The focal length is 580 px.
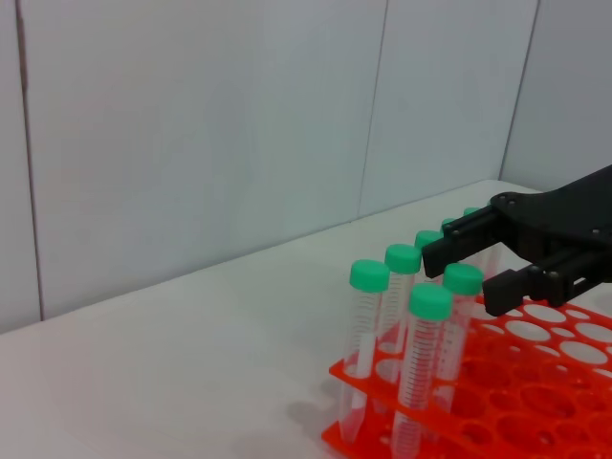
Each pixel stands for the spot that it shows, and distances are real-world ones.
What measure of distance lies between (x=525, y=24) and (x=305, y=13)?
46.7cm

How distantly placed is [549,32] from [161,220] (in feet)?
2.237

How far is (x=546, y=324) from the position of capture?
411 mm

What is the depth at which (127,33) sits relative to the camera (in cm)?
43.8

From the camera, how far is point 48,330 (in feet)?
1.448

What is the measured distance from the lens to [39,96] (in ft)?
1.338

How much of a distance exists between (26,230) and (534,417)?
362 millimetres

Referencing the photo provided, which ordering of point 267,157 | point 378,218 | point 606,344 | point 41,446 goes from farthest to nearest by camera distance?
point 378,218 > point 267,157 > point 606,344 > point 41,446

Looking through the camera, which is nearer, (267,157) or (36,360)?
(36,360)

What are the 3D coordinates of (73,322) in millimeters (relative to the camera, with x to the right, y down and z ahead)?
(-175, 70, 454)

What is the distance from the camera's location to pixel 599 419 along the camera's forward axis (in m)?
0.318

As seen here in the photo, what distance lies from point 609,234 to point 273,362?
0.787 ft

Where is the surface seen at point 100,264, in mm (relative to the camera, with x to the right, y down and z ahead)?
(-165, 27, 487)

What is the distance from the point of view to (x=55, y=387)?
0.380 metres

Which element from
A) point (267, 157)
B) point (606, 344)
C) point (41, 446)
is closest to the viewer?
point (41, 446)

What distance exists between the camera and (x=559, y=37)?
2.868 ft

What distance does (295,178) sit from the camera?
0.623m

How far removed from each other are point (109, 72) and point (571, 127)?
71.6cm

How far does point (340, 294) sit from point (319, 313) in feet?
0.147

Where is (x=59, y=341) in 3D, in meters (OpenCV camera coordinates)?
(-0.174, 0.080, 0.428)

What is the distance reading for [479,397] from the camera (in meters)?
0.327

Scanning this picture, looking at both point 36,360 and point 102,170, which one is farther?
point 102,170

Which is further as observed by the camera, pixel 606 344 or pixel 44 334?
pixel 44 334
